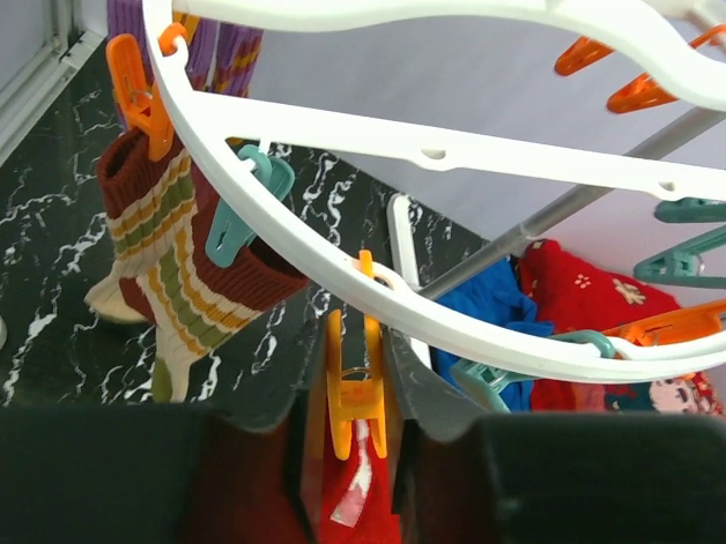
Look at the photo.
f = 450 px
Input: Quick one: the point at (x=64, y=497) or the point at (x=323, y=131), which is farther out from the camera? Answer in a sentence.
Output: The point at (x=323, y=131) is the farther one.
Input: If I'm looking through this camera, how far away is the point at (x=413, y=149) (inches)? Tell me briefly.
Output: Roughly 6.2in from the viewpoint.
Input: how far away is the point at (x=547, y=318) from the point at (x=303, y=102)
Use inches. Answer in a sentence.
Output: It's about 20.5in.
